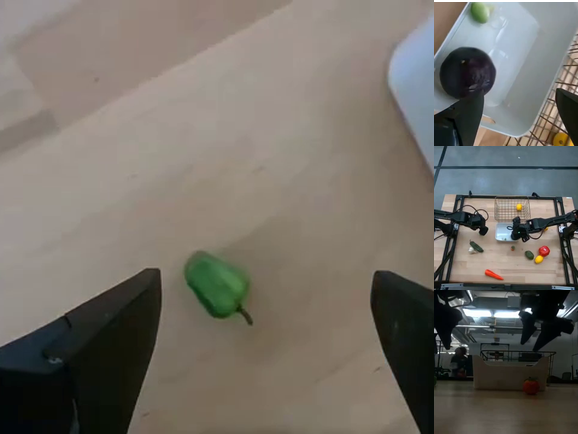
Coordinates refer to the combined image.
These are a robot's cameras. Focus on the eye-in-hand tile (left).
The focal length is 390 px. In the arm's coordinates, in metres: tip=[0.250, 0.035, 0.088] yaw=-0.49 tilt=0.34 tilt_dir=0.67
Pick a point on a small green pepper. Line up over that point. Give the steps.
Small green pepper: at (216, 286)
Where the gripper would land: (212, 248)
Error right in the image ≈ 0.000 m
Error up in the image ≈ -0.017 m
Image right, in the arm's axes = (cos(yaw), sin(yaw)) = (cos(-0.49), sin(-0.49)) = (0.882, -0.471)
Image up, in the arm's axes = (-sin(yaw), cos(yaw)) = (0.471, 0.882)
Move = error right · image right + error up · image up = 0.000 · (0.882, -0.471) + (-0.017) · (0.471, 0.882) = (-0.008, -0.015) m
Target = tip + move = (0.250, 0.035) + (-0.008, -0.015) = (0.242, 0.020) m
Length of the move = √((-0.008)² + (-0.015)²) = 0.017 m
Lined up already (within 0.02 m)? 0.017 < 0.02, so yes
